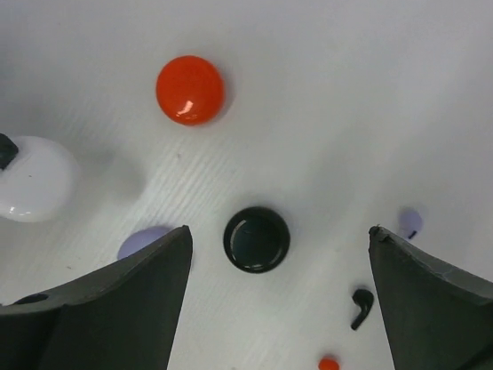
Which direction, right or left, do you sweep the black earbud @ [364, 299] to get it closer to the gripper, as the camera sees it? left
If the photo were rotated 180 degrees, which side of the black earbud @ [364, 299] would the red disc be on, left or right? right
